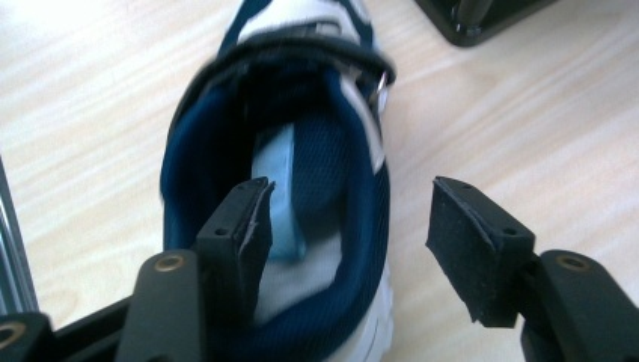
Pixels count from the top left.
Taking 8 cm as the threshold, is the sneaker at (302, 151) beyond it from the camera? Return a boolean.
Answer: true
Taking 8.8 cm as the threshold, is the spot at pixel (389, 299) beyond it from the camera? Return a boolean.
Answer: true
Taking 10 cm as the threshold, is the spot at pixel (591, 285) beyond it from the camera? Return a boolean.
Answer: false
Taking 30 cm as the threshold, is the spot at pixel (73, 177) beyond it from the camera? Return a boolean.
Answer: false
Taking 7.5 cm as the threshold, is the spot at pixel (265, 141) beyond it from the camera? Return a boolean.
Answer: true
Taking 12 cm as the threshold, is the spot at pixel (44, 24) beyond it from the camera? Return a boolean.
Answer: true
